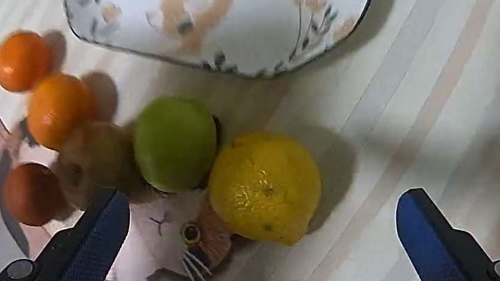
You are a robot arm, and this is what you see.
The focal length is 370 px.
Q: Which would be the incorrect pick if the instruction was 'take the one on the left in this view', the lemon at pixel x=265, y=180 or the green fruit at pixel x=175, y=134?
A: the lemon
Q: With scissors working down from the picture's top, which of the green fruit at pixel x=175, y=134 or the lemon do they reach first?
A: the green fruit
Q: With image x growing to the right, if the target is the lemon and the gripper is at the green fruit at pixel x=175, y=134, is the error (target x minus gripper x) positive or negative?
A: positive
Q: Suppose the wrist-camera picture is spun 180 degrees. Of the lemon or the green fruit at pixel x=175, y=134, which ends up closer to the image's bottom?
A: the green fruit
